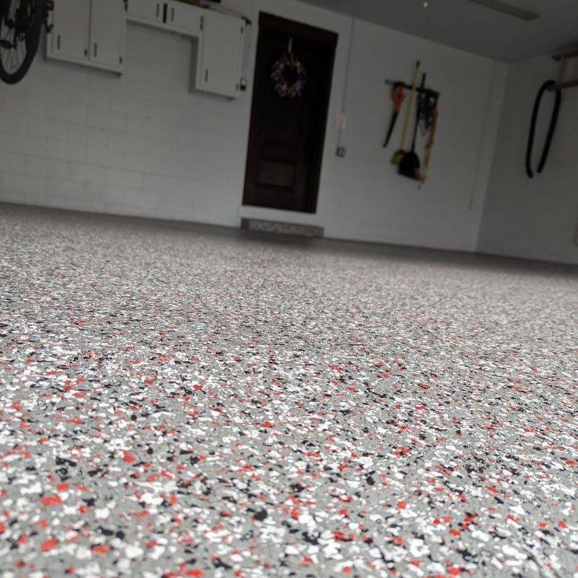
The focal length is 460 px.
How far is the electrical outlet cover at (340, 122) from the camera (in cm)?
594.1
